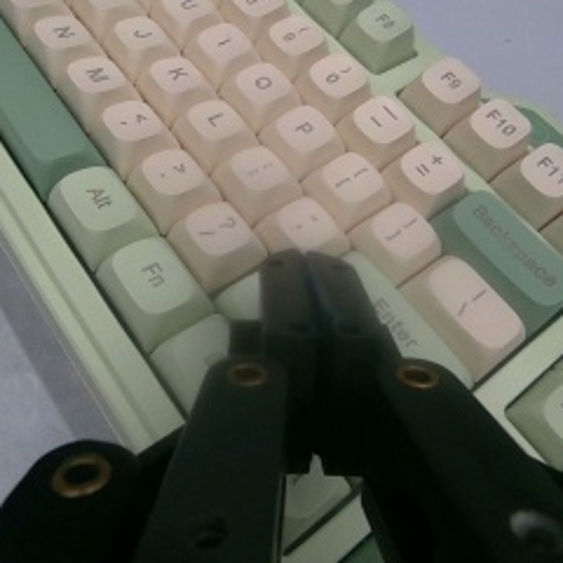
<question>How wide does the hand have to open to take the Fn key at (153, 282) in cm?</question>
<answer>1.7 centimetres</answer>
<question>Find the real distance, not the image one, between the green Backspace key at (505, 249) and the Fn key at (153, 282). (Unit: cm)</question>
<answer>8.3 centimetres</answer>
